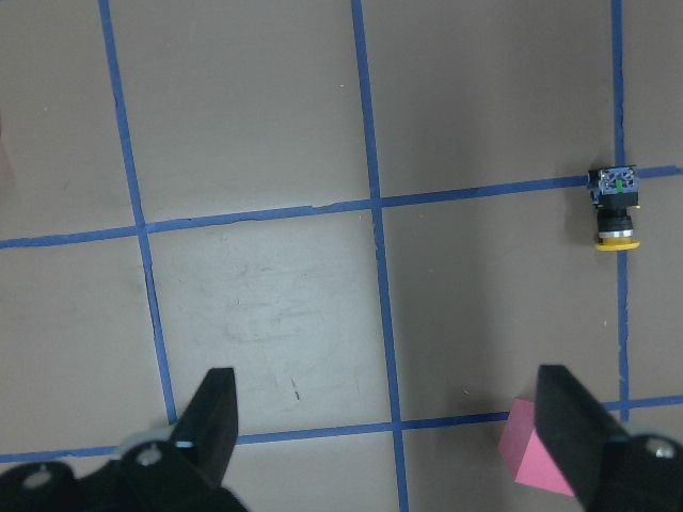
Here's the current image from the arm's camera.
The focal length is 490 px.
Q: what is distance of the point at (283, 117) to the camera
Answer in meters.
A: ~0.483 meters.
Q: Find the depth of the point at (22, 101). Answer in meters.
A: ~0.486 meters.
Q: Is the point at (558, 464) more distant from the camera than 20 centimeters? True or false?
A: False.
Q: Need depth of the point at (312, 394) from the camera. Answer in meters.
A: ~0.513 meters.
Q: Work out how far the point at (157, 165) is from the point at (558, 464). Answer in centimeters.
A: ~46.1 centimeters.
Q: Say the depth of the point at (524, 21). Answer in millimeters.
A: ~471 millimeters.
